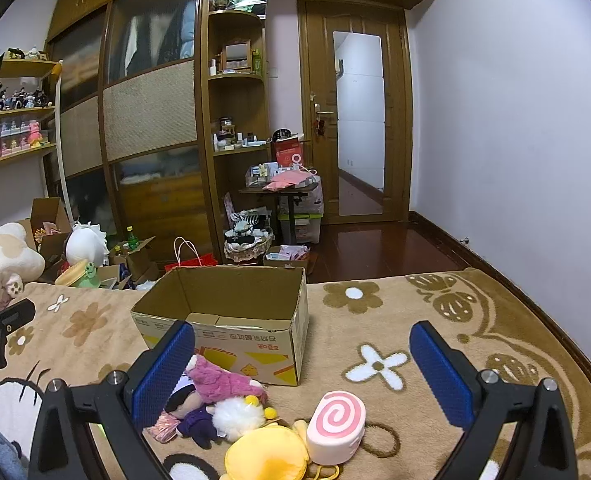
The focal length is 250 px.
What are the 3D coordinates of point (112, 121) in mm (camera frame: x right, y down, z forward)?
(-1105, -724, 1123)

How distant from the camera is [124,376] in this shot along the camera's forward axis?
0.061 meters

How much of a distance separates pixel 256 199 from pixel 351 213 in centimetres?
89.5

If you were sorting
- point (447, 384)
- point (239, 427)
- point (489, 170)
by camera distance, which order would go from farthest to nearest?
1. point (489, 170)
2. point (239, 427)
3. point (447, 384)

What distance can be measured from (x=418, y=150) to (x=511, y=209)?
3.700ft

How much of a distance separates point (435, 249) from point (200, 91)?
185.8cm

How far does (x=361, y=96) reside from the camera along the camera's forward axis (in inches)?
69.48

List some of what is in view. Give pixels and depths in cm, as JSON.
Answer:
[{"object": "pink swirl roll toy", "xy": [337, 427], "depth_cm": 19.4}, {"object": "pink plush", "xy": [225, 383], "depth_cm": 24.4}, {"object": "yellow plush pouch", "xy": [269, 466], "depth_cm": 17.1}, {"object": "dark-haired doll", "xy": [191, 412], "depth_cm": 23.6}, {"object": "white fluffy chick", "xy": [239, 419], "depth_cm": 21.9}]

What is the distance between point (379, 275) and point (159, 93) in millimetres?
1657

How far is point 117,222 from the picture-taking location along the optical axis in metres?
1.388

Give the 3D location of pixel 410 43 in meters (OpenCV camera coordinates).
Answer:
(0.963, -1.710, 1.531)

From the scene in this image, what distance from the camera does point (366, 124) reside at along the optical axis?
1.857 meters

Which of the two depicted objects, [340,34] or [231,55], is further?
[340,34]

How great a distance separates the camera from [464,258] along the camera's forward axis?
1.423 m

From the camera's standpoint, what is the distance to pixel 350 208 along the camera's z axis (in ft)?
7.026

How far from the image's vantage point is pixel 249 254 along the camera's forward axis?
136.2cm

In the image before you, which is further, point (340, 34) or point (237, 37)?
point (340, 34)

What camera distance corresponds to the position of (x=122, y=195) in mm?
1380
